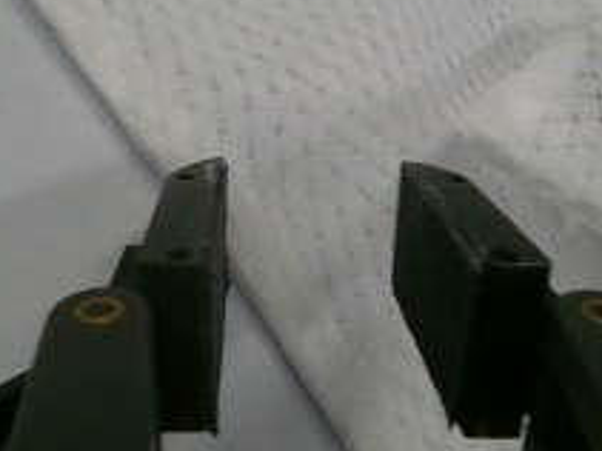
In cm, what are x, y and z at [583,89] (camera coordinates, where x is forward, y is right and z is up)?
(17.3, 7.6, 3.7)

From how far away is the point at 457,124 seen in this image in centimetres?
14.6

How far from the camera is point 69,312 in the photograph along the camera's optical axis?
67 mm

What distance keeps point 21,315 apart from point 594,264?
0.13 m

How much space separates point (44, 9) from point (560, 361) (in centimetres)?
10.5

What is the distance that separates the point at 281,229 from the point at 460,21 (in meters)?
0.08

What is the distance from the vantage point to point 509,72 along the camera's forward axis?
163mm

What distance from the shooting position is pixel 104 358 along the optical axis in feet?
0.20

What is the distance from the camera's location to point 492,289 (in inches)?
2.89

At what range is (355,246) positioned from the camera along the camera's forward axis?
128 millimetres

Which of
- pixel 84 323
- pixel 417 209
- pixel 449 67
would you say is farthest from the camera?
pixel 449 67

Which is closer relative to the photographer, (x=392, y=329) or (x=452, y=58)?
(x=392, y=329)

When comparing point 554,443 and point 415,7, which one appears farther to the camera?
point 415,7

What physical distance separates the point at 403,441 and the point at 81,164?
0.08m

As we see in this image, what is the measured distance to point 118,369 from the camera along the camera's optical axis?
0.06 metres

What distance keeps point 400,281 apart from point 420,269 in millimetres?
11

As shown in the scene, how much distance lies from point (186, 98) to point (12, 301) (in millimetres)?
50

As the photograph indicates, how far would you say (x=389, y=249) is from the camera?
0.13 m

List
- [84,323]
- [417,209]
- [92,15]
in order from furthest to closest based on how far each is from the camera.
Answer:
[92,15] > [417,209] > [84,323]

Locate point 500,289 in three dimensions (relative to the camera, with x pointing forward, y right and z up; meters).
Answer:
(0.073, 0.023, -0.007)

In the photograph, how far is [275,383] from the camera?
4.42 inches

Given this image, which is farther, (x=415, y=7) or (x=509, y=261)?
(x=415, y=7)

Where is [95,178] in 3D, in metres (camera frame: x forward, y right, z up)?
(0.109, -0.037, 0.008)
